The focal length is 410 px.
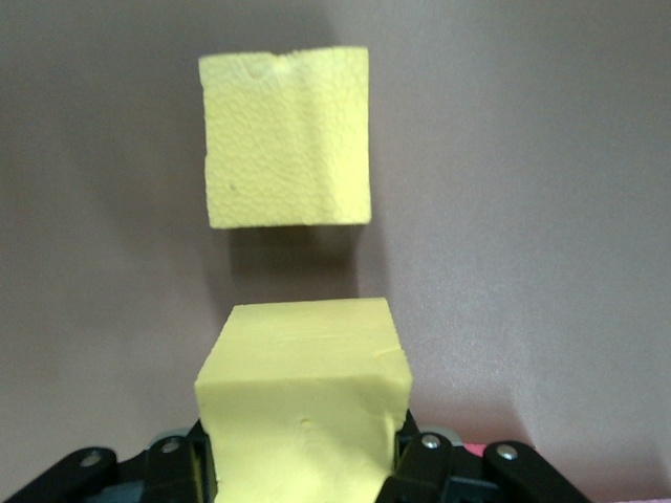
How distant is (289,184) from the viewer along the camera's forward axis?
14.8 centimetres

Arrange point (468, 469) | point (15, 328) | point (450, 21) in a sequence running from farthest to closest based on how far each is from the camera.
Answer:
1. point (15, 328)
2. point (450, 21)
3. point (468, 469)

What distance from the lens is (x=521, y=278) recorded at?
0.675 ft

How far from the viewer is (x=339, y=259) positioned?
8.22 inches

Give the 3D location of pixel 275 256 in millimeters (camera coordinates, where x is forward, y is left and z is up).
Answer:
(210, 32, -2)

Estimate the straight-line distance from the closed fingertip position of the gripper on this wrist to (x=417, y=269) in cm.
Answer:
8.5

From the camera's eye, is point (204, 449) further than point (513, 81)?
No

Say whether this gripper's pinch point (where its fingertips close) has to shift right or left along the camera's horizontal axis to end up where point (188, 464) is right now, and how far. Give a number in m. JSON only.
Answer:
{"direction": "left", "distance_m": 0.028}

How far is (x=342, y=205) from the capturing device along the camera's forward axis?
14.8 cm

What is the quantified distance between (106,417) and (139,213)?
0.388 feet

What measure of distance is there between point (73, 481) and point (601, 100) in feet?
0.81

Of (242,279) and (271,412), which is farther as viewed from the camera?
(242,279)

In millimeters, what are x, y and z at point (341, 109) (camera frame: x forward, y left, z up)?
(143, -1, 51)

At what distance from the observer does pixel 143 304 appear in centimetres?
21.7

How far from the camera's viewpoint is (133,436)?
22.8cm

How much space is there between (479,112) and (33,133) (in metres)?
0.23

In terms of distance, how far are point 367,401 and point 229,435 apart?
0.132ft

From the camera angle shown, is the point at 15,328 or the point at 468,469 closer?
the point at 468,469

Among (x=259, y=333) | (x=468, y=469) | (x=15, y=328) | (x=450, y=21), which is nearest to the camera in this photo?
(x=468, y=469)

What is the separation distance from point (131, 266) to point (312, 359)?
0.469 ft

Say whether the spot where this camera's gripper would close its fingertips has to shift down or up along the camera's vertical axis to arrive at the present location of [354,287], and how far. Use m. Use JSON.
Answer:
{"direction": "up", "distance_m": 0.042}

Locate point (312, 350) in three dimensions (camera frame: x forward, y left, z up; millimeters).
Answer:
(123, 8, -30)

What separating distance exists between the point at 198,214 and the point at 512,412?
19.6 cm

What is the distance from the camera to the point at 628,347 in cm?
20.8

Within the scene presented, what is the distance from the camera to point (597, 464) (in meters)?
0.22

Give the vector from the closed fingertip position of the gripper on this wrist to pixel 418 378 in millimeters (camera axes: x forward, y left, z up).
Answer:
(52, -54, -7)

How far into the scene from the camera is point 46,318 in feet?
0.72
